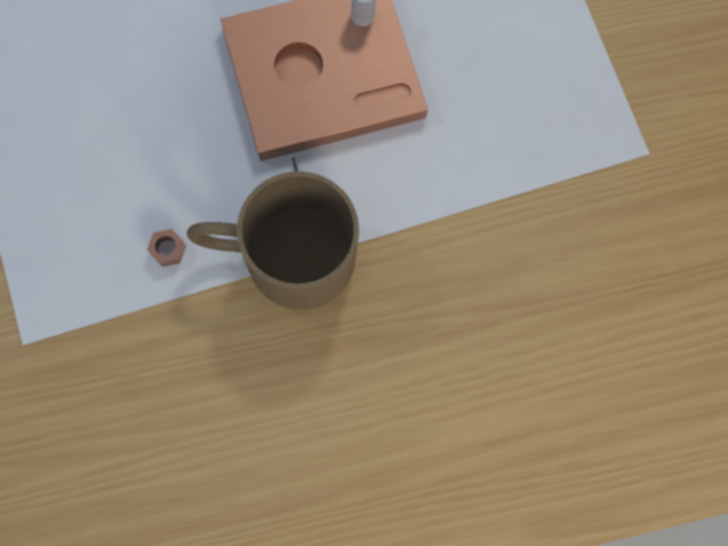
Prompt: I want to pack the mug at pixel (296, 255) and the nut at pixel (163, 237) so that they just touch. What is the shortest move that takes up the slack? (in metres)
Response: 0.018 metres.

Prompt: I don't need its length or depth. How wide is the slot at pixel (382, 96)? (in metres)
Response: 0.016 metres.

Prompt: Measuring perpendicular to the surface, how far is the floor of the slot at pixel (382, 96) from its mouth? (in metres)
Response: 0.003 metres.

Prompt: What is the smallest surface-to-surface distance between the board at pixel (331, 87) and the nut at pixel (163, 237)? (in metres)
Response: 0.092 metres.

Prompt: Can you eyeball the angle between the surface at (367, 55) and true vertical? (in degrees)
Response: 90°.

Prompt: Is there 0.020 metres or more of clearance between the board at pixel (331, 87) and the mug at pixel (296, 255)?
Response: Yes.

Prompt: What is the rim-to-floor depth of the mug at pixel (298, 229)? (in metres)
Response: 0.077 metres.

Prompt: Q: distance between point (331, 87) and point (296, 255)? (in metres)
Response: 0.143 metres.

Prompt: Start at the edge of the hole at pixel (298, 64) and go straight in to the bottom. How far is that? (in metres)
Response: 0.012 metres.

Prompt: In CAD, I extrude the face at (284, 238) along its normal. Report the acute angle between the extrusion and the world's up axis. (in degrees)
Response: 0°.

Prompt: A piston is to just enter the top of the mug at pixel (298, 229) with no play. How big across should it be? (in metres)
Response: 0.080 metres.

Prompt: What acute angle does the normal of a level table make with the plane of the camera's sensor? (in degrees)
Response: 76°.

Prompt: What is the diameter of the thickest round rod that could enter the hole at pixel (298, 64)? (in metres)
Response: 0.041 metres.

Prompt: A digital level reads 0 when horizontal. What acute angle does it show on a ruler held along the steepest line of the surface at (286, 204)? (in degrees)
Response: 89°.

